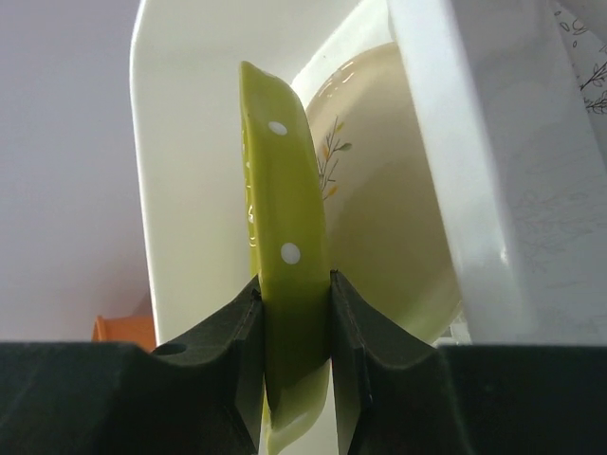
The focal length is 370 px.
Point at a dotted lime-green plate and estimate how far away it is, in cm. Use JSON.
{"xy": [287, 234], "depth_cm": 11.7}
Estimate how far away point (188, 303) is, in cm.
29.2
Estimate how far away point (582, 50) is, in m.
0.183
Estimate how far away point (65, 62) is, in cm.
34.3
